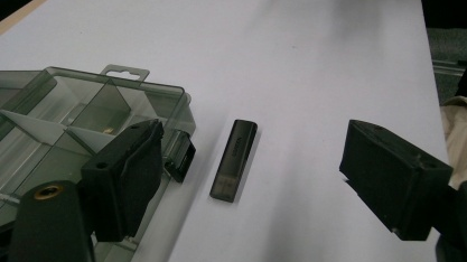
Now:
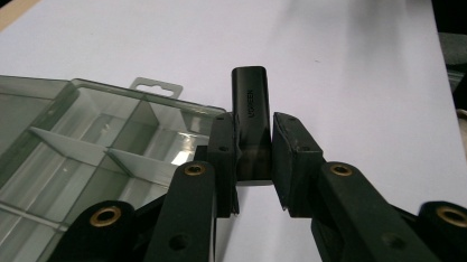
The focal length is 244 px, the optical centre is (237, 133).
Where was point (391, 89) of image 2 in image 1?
[369, 70]
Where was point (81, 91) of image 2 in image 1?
[57, 80]
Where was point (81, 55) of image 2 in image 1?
[69, 52]
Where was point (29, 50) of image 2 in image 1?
[23, 50]
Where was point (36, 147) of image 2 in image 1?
[9, 132]
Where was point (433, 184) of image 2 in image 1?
hidden
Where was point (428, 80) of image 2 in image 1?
[409, 59]
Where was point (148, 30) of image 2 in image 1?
[133, 27]
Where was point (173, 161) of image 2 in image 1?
hidden
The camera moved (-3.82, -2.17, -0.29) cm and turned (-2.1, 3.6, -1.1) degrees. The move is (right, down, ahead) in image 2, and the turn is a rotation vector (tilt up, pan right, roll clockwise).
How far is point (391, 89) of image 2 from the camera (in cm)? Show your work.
In image 1: (369, 70)
Lens distortion: small
Without the rotation = (369, 70) rotated by (2.1, -3.6, 1.1) degrees = (352, 65)
Shift in x = 352 − 391 = -39 px
Pixels from centre = 352 − 237 = 115 px
Depth = (focal length × move right − pixels from centre × move ahead) / shift = (244 × (-3.82) − 115 × (-0.29)) / (-39) = (-932.08 − (-33.35)) / (-39) = -898.73 / (-39) = 23.0 cm
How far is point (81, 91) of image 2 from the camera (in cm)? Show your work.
In image 1: (57, 80)
Lens distortion: small
Without the rotation = (57, 80) rotated by (2.1, -3.6, 1.1) degrees = (32, 64)
Shift in x = 32 − 81 = -49 px
Pixels from centre = 32 − 237 = -205 px
Depth = (focal length × move right − pixels from centre × move ahead) / shift = (244 × (-3.82) − (-205) × (-0.29)) / (-49) = (-932.08 − 59.45) / (-49) = -991.53 / (-49) = 20.2 cm
